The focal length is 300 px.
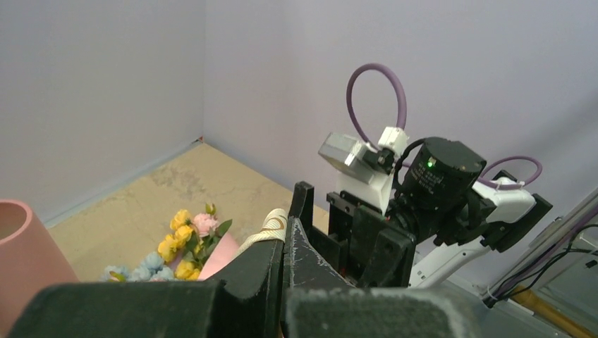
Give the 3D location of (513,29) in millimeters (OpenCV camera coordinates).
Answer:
(385, -261, 551)

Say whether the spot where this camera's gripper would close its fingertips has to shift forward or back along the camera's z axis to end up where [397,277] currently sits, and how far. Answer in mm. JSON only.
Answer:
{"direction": "forward", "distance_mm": 81}

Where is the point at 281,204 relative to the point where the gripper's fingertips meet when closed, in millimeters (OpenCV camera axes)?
(-62, 76, 778)

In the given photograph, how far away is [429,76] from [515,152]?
0.25 meters

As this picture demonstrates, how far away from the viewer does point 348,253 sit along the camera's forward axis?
0.974 ft

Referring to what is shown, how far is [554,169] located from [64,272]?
3.088 ft

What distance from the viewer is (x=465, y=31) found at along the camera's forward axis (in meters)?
0.59

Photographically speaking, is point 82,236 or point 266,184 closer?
point 82,236

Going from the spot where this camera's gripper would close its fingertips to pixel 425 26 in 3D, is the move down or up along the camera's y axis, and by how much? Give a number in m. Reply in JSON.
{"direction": "up", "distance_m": 0.322}

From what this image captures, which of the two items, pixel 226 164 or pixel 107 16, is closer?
pixel 107 16

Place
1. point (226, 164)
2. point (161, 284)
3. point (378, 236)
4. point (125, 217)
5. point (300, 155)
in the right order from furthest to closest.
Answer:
1. point (226, 164)
2. point (300, 155)
3. point (125, 217)
4. point (378, 236)
5. point (161, 284)

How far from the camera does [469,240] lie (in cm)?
35.2

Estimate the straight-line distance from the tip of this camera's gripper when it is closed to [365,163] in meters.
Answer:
0.12

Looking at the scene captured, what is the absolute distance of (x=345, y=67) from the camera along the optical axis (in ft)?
2.43

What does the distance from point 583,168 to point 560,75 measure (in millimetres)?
198

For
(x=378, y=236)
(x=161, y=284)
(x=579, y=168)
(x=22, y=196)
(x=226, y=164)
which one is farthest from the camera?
(x=226, y=164)

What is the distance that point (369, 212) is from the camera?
0.25m

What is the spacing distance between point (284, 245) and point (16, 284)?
0.53 metres

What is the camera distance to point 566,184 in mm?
625

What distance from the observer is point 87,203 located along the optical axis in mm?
775

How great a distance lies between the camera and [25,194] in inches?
25.72

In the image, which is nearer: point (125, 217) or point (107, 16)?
point (107, 16)

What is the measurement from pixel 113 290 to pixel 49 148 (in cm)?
82.2

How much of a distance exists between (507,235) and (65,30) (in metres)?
0.90

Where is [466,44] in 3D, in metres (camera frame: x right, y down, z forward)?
(0.323, -0.254, 0.596)

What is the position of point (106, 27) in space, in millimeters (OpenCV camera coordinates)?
(-425, -310, 646)

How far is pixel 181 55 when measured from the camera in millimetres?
855
